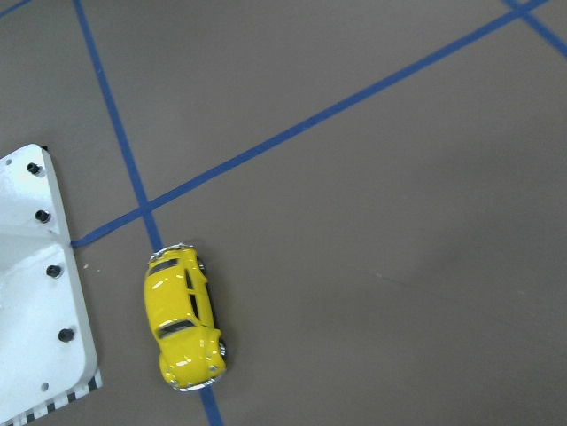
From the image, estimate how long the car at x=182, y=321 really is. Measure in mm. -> 106 mm.
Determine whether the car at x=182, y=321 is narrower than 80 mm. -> Yes.
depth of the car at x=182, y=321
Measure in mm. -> 289 mm.
